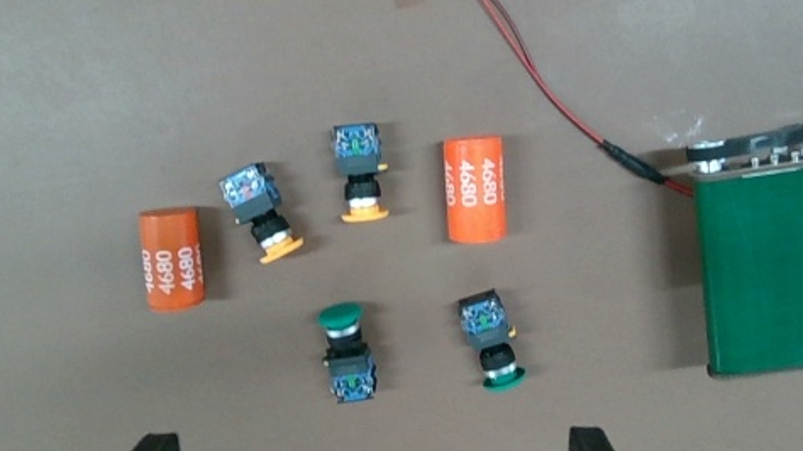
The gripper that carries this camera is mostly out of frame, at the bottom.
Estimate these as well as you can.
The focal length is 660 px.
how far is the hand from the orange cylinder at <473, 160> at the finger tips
35.0 centimeters.
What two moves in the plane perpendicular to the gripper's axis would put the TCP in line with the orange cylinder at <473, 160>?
5.0 centimeters right, 6.1 centimeters up.
